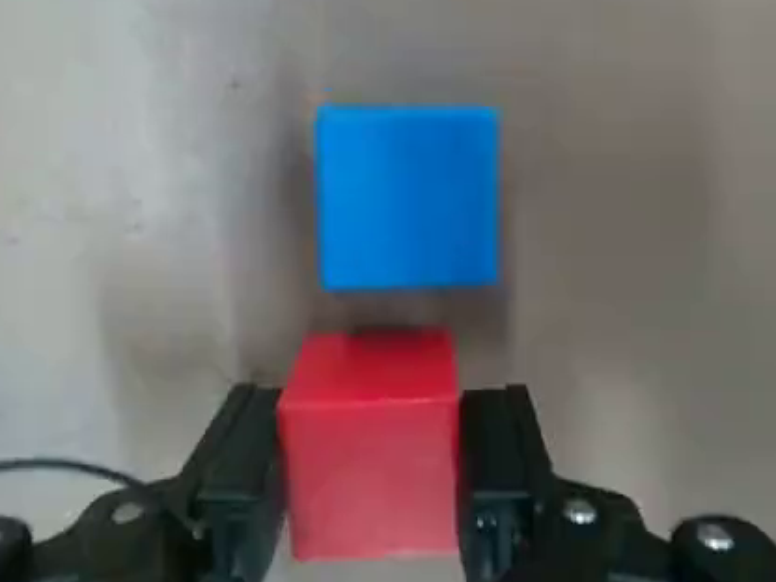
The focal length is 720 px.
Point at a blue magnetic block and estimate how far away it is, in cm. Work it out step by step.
Pixel: (407, 172)
Edge pixels: (406, 107), (406, 288)
Apparent size = 288 − 107 = 181 px
Physical size ≈ 3.5 cm
Distance = focal length × physical size ÷ apparent size = 720 × 3.5 ÷ 181 = 13.9 cm
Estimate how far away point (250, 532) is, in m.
0.105
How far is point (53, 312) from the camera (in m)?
0.167
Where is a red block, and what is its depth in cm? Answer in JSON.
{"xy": [370, 400], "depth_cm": 12.7}
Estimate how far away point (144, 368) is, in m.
0.171
